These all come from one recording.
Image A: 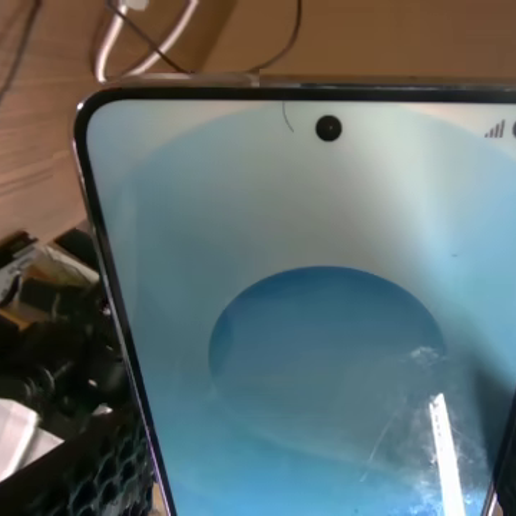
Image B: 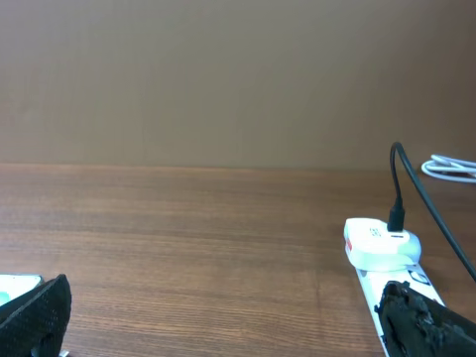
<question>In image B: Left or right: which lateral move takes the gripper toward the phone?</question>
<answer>left</answer>
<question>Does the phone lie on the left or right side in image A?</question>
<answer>right</answer>
